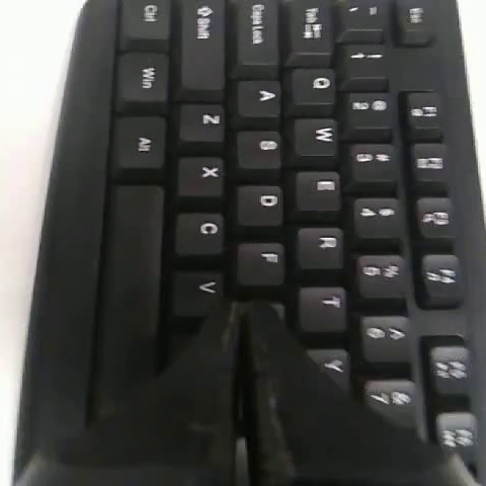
In the left-right direction, how far is the keyboard near (x=273, y=151) from the fingers? -> 1.2 cm to the right
Guess how far the keyboard near (x=273, y=151) is from the lens. -> 16.5 cm
